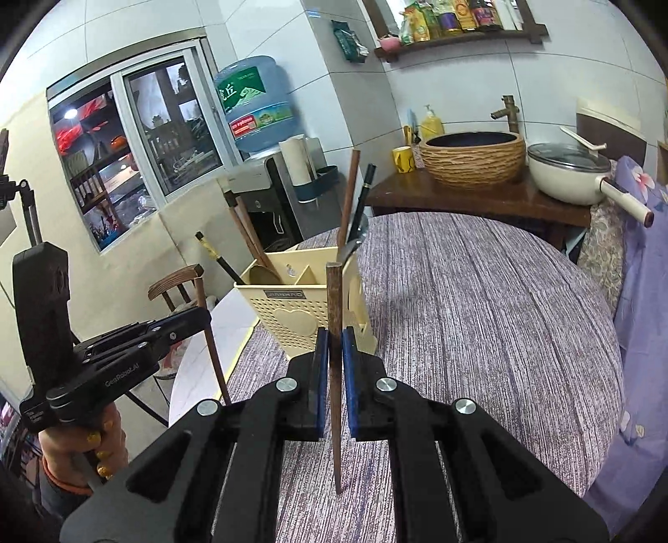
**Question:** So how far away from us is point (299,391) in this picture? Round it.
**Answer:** Roughly 3 in

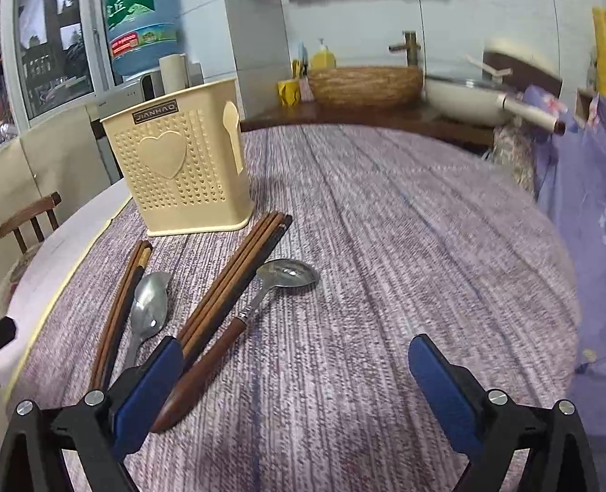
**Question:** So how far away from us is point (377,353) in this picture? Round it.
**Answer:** Roughly 7 in

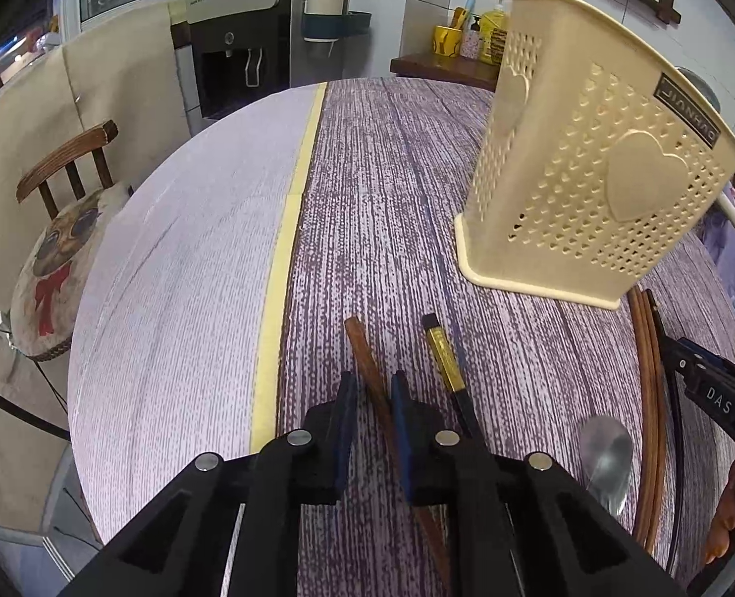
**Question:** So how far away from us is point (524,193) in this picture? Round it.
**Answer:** Roughly 5 in

